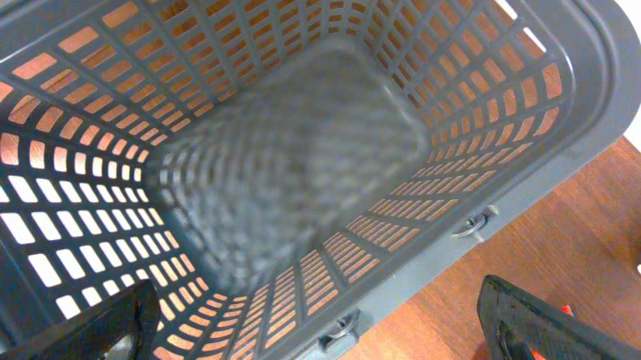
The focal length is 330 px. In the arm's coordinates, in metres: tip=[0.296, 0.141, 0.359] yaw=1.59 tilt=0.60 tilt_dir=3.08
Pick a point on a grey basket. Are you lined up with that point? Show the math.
Grey basket: pixel (513, 71)
Where the gripper would land if lowered straight down: (307, 242)
Gap right in the picture ≈ 0.177 m
Gap up in the picture ≈ 0.157 m
Picture right, in the arm's axes = (cos(yaw), sin(yaw)) = (cos(1.59), sin(1.59)) = (-0.019, 1.000)
Picture up, in the arm's axes = (-sin(yaw), cos(yaw)) = (-1.000, -0.019)
Move = gap right · picture right + gap up · picture up = 0.177 · (-0.019, 1.000) + 0.157 · (-1.000, -0.019) = (-0.160, 0.174) m
New position = tip + move = (0.296, 0.141) + (-0.160, 0.174) = (0.136, 0.315) m
Distance to move = √((-0.160)² + 0.174²) = 0.236 m
Lined up (within 0.02 m)? 0.236 ≥ 0.02, so no
